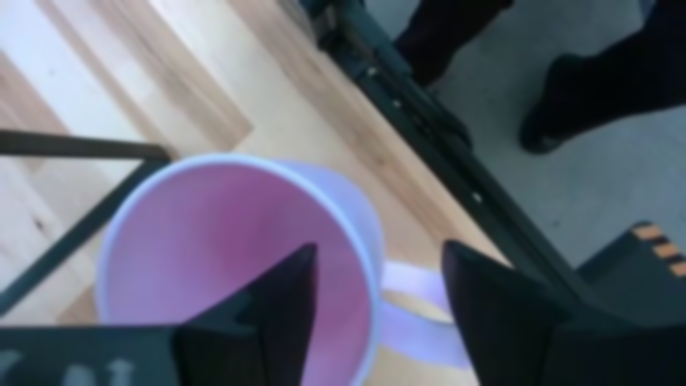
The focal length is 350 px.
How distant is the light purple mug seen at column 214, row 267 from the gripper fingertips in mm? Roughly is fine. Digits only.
82
